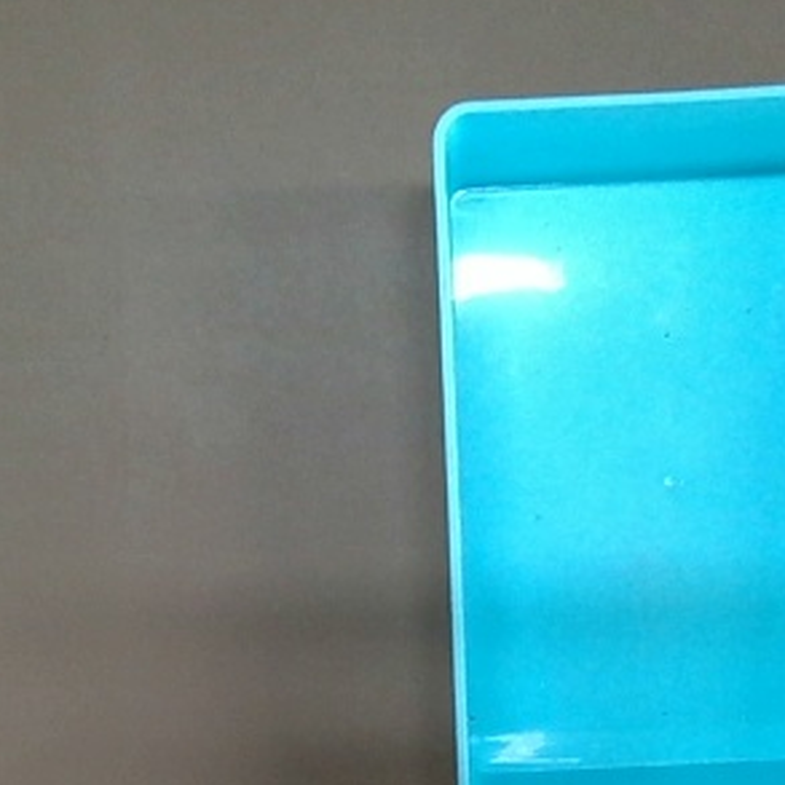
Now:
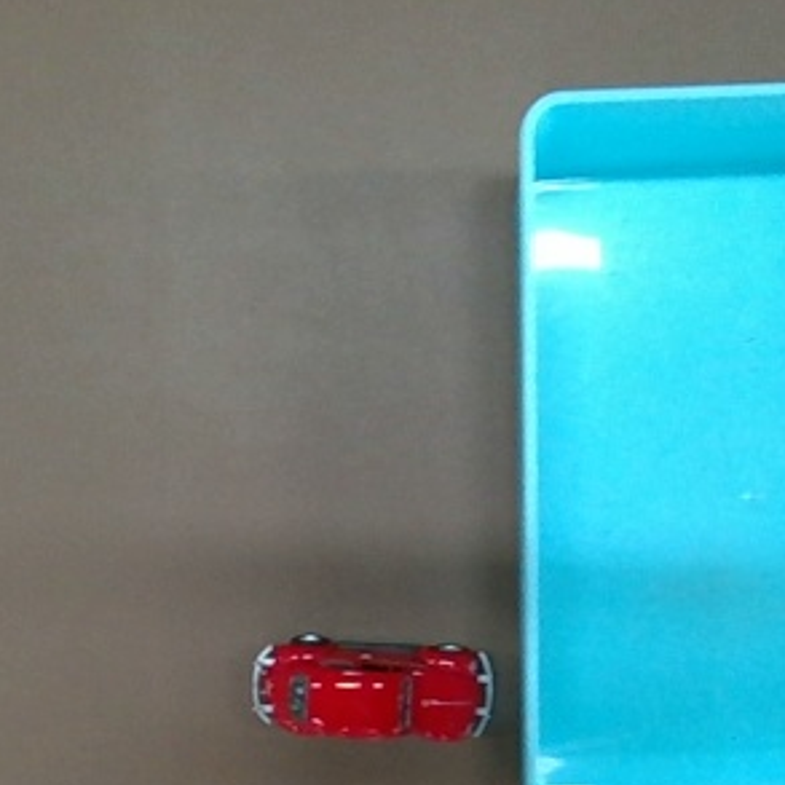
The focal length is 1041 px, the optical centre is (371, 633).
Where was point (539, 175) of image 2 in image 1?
[454, 183]
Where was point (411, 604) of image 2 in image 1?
[356, 594]
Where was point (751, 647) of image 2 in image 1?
[680, 628]
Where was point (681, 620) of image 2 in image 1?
[613, 604]
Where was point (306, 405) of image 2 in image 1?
[252, 409]
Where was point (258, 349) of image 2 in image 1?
[205, 357]
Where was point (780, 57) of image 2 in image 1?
[684, 76]
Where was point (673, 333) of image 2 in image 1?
[594, 334]
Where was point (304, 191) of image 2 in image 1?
[244, 209]
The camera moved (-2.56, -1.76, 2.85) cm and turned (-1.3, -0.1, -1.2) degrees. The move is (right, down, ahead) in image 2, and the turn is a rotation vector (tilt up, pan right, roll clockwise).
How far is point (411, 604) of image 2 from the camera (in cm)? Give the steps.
Match in image 1: (356, 594)
Lens distortion: small
With the camera's turn undone = (356, 594) rotated by (1.3, 0.1, 1.2) degrees = (359, 570)
Disparity in x = 359 - 411 = -52 px
Pixels from centre = 359 - 371 = -12 px
Depth = (focal length * move right - pixels from centre * move ahead) / disparity = (1041 * (-2.56) - (-12) * 2.85) / (-52) = (-2664.96 - (-34.2)) / (-52) = -2630.76 / (-52) = 50.6 cm
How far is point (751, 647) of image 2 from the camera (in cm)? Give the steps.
Match in image 1: (680, 628)
Lens distortion: small
With the camera's turn undone = (680, 628) rotated by (1.3, 0.1, 1.2) degrees = (682, 611)
Disparity in x = 682 - 751 = -69 px
Pixels from centre = 682 - 371 = 311 px
Depth = (focal length * move right - pixels from centre * move ahead) / disparity = (1041 * (-2.56) - 311 * 2.85) / (-69) = (-2664.96 - 886.35) / (-69) = -3551.31 / (-69) = 51.5 cm
